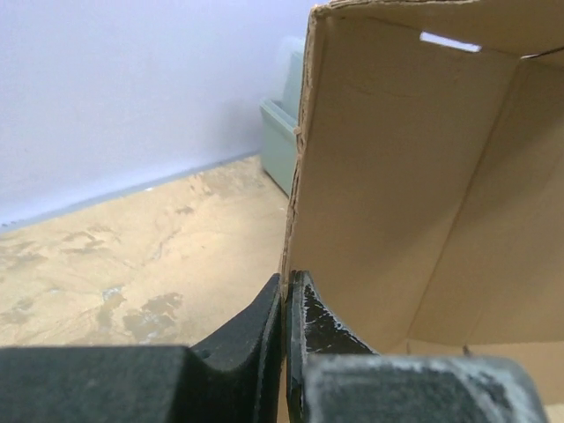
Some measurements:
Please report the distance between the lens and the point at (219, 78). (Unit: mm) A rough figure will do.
Approximately 599 mm.
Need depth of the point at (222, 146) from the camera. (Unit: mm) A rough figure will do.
Approximately 671 mm.
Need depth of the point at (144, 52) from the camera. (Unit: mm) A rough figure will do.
Approximately 486 mm.
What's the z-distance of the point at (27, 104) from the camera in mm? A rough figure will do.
Approximately 415 mm.
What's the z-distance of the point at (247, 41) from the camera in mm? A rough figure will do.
Approximately 606 mm.
